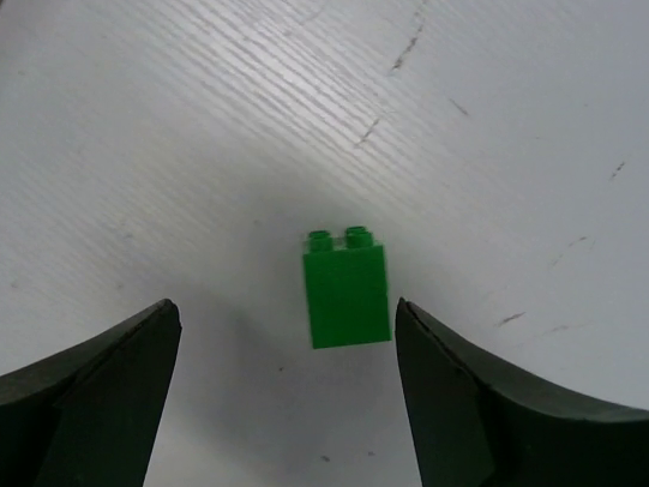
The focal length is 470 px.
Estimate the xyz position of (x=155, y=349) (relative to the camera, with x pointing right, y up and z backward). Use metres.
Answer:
(-0.045, -0.028, -0.121)

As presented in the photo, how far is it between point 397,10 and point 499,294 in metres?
0.13

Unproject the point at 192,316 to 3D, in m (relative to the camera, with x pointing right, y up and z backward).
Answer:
(-0.060, -0.033, -0.212)

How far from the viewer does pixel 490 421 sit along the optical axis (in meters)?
0.07

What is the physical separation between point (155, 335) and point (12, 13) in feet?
0.52

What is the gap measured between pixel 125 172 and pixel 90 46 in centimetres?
5.3

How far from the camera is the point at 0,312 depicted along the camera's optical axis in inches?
8.18

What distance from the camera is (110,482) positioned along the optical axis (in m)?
0.09

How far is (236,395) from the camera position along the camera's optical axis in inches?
8.64

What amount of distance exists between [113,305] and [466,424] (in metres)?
0.18

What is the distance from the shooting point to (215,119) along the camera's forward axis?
19.9 centimetres

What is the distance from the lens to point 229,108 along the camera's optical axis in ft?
0.65

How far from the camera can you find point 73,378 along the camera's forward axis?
0.08m

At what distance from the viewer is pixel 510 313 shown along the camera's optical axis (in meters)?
0.22

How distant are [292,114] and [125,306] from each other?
0.11 meters

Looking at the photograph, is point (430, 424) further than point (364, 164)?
No

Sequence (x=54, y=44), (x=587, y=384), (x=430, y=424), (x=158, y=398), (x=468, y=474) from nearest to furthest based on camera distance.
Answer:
(x=468, y=474), (x=430, y=424), (x=158, y=398), (x=54, y=44), (x=587, y=384)

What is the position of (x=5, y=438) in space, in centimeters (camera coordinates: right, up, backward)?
(-4.3, -2.7, -6.1)

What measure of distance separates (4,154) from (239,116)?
10.3cm

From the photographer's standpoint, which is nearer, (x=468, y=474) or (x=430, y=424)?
(x=468, y=474)

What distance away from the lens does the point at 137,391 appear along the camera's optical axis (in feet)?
0.36

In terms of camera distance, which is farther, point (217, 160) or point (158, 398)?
point (217, 160)

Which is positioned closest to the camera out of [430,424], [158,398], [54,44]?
[430,424]
